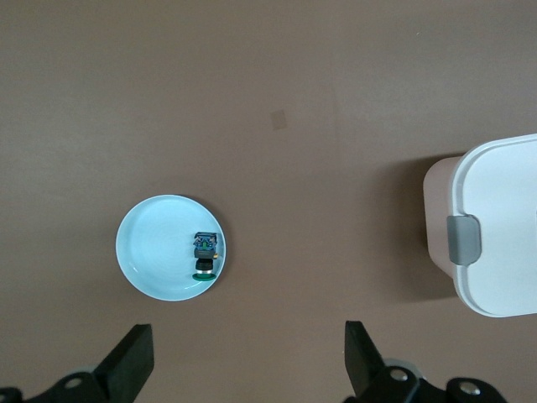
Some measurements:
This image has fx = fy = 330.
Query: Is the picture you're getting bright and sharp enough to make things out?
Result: Yes, the lighting is even with soft shadows, and the main objects are clear enough to make out.
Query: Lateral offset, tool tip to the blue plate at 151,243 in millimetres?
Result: It comes to 197 mm to the left.
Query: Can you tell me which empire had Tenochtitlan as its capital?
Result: The Aztec Empire
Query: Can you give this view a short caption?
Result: Toy figure on a pale blue plate
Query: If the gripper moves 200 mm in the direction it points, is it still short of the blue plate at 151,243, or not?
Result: yes
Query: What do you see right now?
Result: I see a small toy figure lying on a light blue plate on a brownish surface, with a white lidded container at the right and my dark gripper fingers along the bottom edge.
